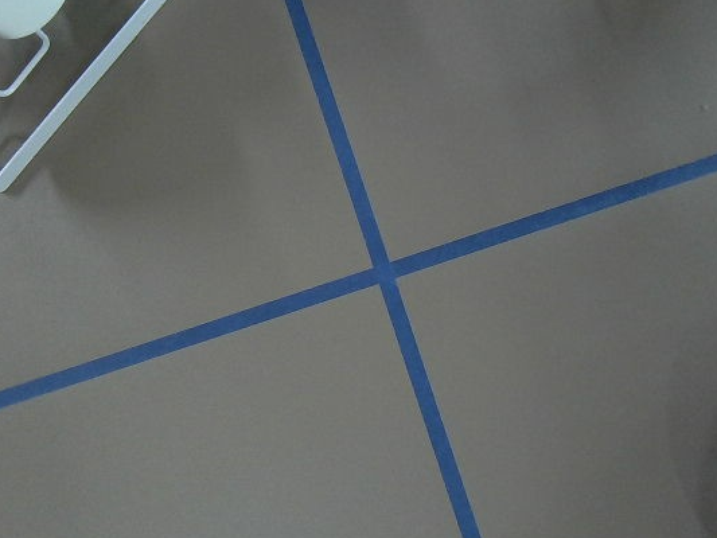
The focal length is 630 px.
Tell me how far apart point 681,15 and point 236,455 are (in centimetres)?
35.3

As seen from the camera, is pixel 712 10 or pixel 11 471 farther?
pixel 11 471

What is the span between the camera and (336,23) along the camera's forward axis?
0.360 meters

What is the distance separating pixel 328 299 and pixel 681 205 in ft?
0.666

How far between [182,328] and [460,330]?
0.517 ft

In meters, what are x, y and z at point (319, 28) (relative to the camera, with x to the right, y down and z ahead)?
(-0.022, -0.139, 0.360)

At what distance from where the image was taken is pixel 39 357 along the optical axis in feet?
1.202

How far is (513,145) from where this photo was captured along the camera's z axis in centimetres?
34.9

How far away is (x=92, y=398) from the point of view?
1.191ft

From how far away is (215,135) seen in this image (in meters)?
0.363

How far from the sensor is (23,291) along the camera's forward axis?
1.209 ft

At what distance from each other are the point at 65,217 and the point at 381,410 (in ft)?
0.700

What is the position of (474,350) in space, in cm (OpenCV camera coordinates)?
(6.4, 4.5, 34.7)

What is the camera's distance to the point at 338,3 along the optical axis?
0.360m

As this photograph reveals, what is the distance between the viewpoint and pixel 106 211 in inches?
14.41

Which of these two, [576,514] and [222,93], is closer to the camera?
[576,514]

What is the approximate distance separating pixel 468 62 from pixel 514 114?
4.0cm

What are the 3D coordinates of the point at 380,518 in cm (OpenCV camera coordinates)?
(1.2, 13.8, 34.8)

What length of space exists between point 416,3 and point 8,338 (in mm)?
304

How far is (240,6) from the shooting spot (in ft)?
1.194
